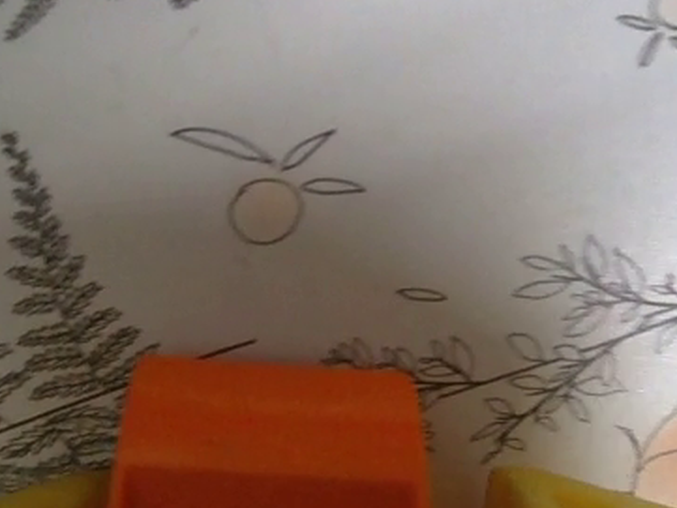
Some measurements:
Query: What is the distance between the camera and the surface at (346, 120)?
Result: ~8.4 cm
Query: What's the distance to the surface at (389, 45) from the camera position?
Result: ~8.2 cm
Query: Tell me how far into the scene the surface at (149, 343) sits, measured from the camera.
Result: ~8.8 cm
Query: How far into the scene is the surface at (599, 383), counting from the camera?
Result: ~9.5 cm
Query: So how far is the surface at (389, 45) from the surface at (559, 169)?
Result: ~2.5 cm
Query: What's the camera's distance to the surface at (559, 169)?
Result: ~8.7 cm
